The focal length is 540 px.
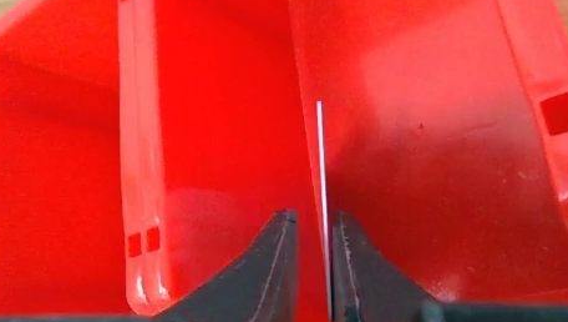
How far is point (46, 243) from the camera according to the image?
252 millimetres

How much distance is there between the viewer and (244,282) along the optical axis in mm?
93

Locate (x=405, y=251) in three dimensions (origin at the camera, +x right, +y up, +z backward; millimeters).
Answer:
(43, -32, -186)

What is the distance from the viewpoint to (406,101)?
7.71 inches

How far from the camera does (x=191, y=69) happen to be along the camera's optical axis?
18.2 centimetres

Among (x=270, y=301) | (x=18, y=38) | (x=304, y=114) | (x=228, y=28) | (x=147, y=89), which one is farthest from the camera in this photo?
(x=18, y=38)

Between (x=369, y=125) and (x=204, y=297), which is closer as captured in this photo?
(x=204, y=297)

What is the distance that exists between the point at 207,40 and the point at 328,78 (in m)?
0.054

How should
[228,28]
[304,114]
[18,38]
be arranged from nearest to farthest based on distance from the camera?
[228,28] < [304,114] < [18,38]

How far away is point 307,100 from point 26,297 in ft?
0.491

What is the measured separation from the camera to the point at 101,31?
0.810 ft

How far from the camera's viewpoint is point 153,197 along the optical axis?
16.0cm

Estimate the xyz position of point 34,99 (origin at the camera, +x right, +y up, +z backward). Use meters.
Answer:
(-0.122, 0.030, -0.268)

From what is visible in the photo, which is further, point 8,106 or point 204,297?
point 8,106

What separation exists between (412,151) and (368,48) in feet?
0.155

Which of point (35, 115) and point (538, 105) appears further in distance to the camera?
point (35, 115)

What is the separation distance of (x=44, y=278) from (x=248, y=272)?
0.182 m

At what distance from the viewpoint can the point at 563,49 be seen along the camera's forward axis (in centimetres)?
9.4

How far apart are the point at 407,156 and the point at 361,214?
0.028 m

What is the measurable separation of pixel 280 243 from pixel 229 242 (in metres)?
0.059

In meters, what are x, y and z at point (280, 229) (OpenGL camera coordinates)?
(-0.001, -0.016, -0.126)

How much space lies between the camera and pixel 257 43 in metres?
0.214

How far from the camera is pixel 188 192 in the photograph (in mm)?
166
